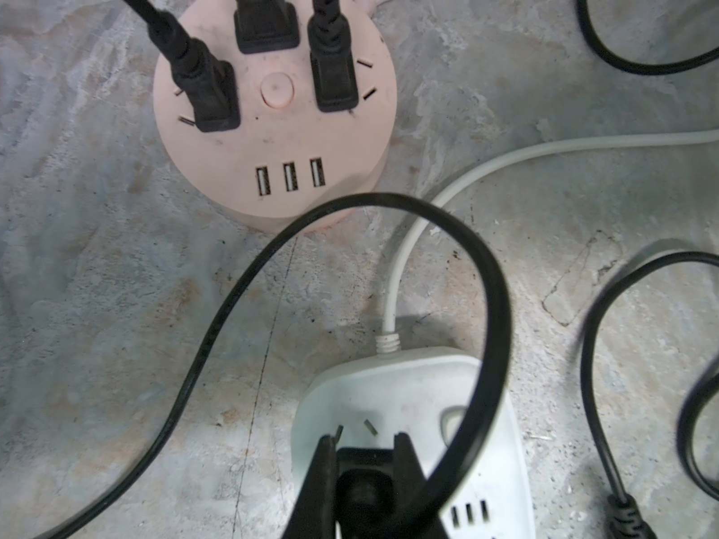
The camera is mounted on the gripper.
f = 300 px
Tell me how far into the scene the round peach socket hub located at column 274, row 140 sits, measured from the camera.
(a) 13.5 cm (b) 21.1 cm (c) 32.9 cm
a
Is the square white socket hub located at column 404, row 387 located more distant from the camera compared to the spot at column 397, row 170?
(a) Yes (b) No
b
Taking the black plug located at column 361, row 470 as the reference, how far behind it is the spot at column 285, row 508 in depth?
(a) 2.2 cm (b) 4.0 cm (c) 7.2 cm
c
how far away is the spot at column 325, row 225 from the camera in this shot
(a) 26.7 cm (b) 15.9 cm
b
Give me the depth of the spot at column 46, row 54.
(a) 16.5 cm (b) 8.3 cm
a
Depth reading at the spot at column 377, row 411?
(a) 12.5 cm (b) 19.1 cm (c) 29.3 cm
a
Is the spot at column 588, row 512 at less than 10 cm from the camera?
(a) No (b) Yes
a
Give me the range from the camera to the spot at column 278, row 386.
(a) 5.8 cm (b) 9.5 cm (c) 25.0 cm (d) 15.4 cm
d
